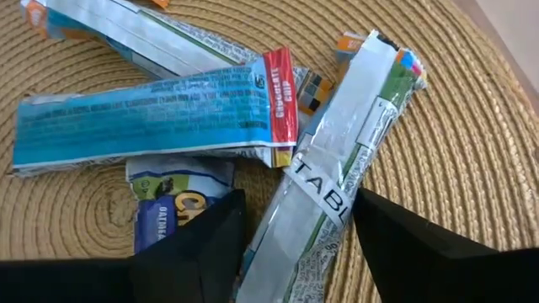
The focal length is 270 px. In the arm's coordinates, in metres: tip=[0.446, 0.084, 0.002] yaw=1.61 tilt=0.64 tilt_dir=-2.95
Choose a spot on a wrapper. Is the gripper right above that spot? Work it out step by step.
Wrapper: pixel (227, 108)
Going straight down, the gripper lands at: (299, 197)
Gap right in the image ≈ -0.023 m
Gap up in the image ≈ 0.029 m
Image right, in the arm's axes = (cos(yaw), sin(yaw)) = (cos(1.61), sin(1.61)) = (-0.039, 0.999)
Image up, in the arm's axes = (-sin(yaw), cos(yaw)) = (-0.999, -0.039)
Move = gap right · image right + gap up · image up = -0.023 · (-0.039, 0.999) + 0.029 · (-0.999, -0.039) = (-0.028, -0.024) m
Goal = tip + move = (0.446, 0.084) + (-0.028, -0.024) = (0.418, 0.060) m
Distance to move = √((-0.028)² + (-0.024)²) = 0.037 m
Lined up (within 0.02 m)? 0.037 ≥ 0.02, so no
